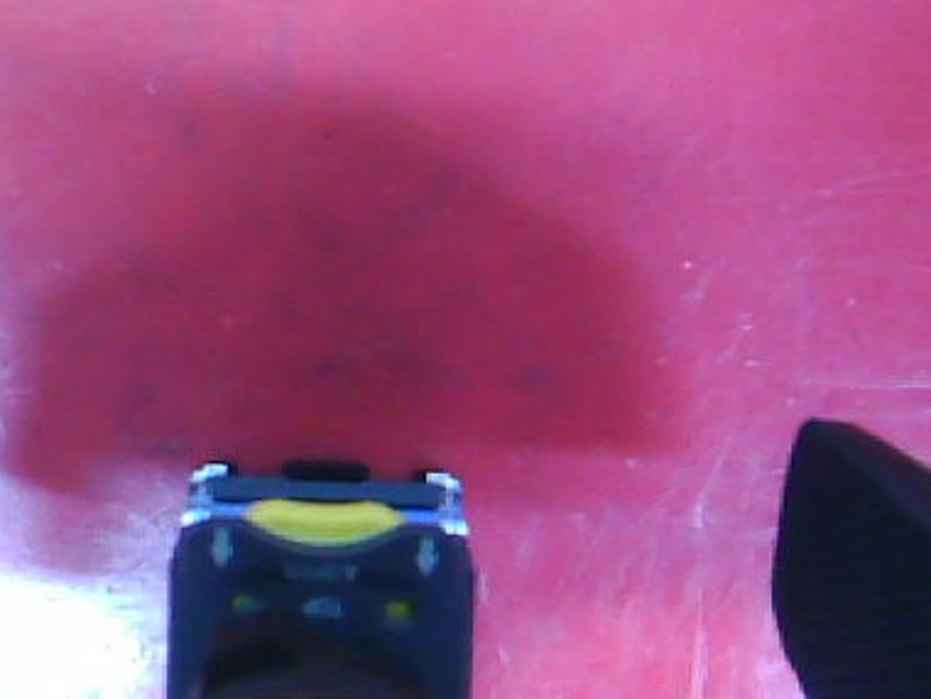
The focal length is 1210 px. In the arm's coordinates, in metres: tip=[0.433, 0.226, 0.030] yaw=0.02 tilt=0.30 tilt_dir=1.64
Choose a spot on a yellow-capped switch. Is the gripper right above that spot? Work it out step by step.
Yellow-capped switch: pixel (319, 609)
Spot straight below the gripper: (338, 515)
Error right in the picture ~ -0.001 m
Error up in the picture ~ -0.007 m
Picture right, in the arm's axes = (cos(yaw), sin(yaw)) = (cos(0.02), sin(0.02)) = (1.000, 0.020)
Picture up, in the arm's axes = (-sin(yaw), cos(yaw)) = (-0.020, 1.000)
Move = error right * picture right + error up * picture up = -0.001 * (1.000, 0.020) + (-0.007) * (-0.020, 1.000) = (-0.001, -0.007) m
Goal = tip + move = (0.433, 0.226) + (-0.001, -0.007) = (0.432, 0.219) m
Distance to move = sqrt((-0.001)**2 + (-0.007)**2) = 0.007 m
Lined up (within 0.02 m)? 0.007 < 0.02, so yes
